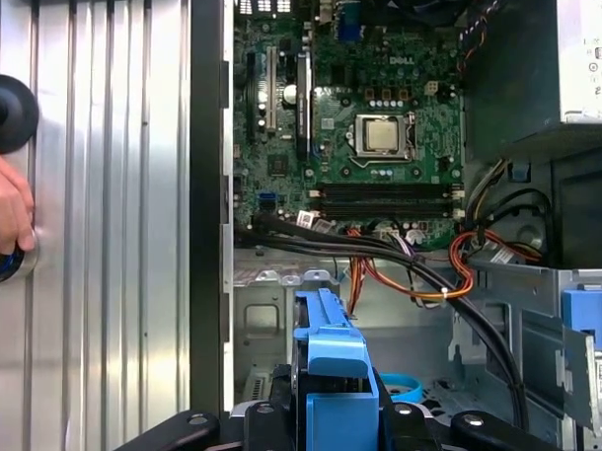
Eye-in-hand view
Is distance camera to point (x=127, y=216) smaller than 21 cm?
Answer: No
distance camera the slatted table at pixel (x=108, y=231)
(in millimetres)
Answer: That's 417 mm.
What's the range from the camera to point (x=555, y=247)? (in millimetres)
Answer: Depth: 418 mm.
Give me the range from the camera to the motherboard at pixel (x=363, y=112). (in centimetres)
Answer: Approximately 41.4 cm.
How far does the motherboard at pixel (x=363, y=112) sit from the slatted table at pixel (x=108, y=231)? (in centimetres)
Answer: roughly 30.0 cm
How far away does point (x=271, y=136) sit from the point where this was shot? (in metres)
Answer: Its depth is about 0.407 m.
